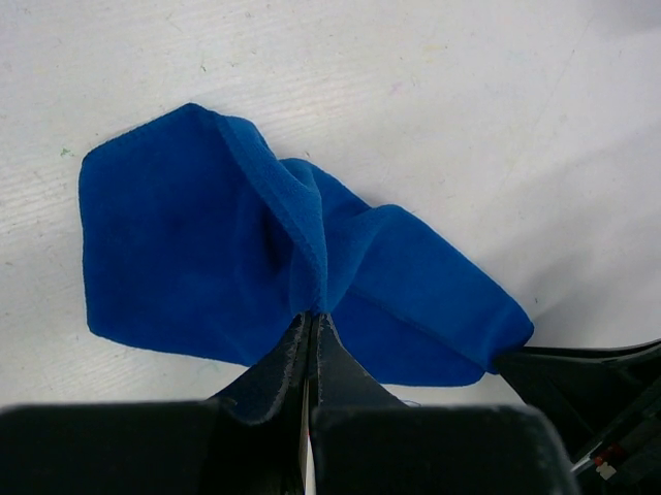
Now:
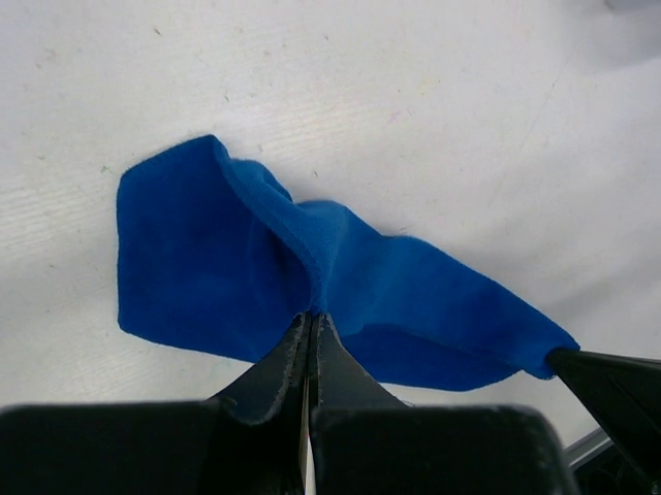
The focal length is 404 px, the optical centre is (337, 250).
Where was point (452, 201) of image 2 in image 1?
[461, 183]
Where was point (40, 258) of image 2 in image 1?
out of view
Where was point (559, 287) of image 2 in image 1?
[575, 275]
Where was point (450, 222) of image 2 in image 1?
[458, 206]
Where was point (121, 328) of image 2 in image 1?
[91, 331]
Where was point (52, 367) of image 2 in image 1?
[15, 376]
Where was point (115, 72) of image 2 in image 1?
[70, 38]
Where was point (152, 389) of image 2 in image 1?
[131, 396]
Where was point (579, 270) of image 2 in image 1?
[597, 256]
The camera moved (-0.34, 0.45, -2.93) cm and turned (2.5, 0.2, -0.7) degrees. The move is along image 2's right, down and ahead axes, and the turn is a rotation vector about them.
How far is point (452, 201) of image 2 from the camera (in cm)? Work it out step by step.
In image 1: (461, 183)
Lens distortion: small
Corrected for the turn = (461, 183) rotated by (-2.5, -0.2, 0.7) degrees = (459, 203)
Parallax in x = 459 - 452 = 7 px, too small to triangulate
Depth by eye: about 32.1 cm
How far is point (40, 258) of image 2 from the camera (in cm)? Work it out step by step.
In image 1: out of view, so can't triangulate
Depth by eye: about 23.6 cm
